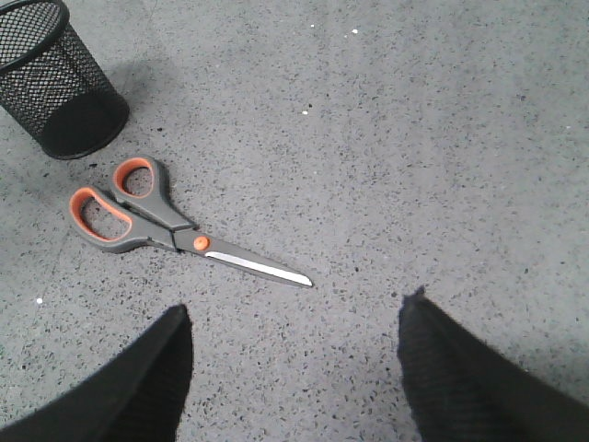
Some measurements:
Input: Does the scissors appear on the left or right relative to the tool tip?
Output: Left
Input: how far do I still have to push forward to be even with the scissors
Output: 19.3 cm
